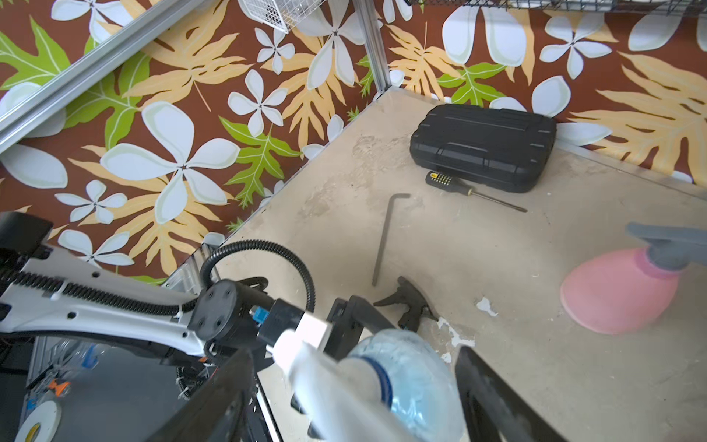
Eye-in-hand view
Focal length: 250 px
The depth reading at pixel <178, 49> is 19 inches.
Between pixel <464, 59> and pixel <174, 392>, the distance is 36 inches.
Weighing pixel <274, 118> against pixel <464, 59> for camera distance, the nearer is pixel <464, 59>.
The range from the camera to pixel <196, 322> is 10 inches.
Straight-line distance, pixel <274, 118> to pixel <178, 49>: 9 inches.
